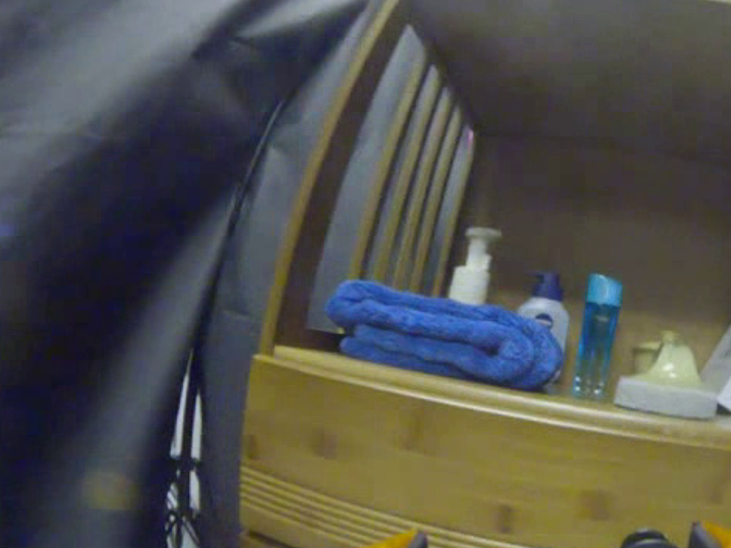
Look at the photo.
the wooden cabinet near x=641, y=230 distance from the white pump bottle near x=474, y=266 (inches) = 9
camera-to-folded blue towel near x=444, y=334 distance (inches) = 14
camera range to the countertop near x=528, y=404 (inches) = 11
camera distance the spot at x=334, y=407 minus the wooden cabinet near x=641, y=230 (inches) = -11
